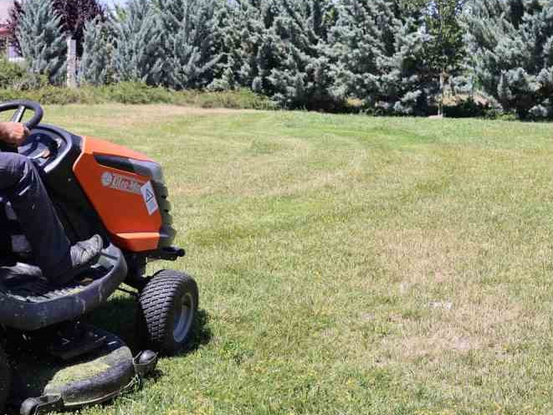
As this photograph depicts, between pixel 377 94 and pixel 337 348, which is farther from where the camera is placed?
pixel 377 94

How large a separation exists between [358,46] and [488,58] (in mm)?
3377

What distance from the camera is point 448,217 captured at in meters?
9.80

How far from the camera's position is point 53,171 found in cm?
479

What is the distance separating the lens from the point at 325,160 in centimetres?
1353

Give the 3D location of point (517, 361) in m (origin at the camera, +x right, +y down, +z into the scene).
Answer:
(1.38, 0.89, 5.80)

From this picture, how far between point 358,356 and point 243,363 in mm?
719

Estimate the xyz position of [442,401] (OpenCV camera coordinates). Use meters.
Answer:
(0.85, 0.99, 5.10)

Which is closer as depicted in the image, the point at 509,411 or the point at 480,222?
the point at 509,411

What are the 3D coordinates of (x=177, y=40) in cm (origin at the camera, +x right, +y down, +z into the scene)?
(-277, -465, 2740)

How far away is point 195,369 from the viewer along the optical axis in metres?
5.19

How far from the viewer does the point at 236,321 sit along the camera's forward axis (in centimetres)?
614

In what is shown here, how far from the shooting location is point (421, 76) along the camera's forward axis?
2423 centimetres

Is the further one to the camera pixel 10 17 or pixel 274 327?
pixel 10 17

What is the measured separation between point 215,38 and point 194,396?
23.5 meters

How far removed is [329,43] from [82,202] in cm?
2063

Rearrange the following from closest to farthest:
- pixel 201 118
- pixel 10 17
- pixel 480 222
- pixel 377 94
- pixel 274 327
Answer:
pixel 274 327 → pixel 480 222 → pixel 201 118 → pixel 377 94 → pixel 10 17

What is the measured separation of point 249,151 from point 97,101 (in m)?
10.3

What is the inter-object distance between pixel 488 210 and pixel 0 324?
690 centimetres

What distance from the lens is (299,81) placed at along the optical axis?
2519 centimetres

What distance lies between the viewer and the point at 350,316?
6.46m

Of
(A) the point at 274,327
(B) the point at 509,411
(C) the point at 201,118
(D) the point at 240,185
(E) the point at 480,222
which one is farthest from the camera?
(C) the point at 201,118

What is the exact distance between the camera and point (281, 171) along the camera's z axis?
12.4 m
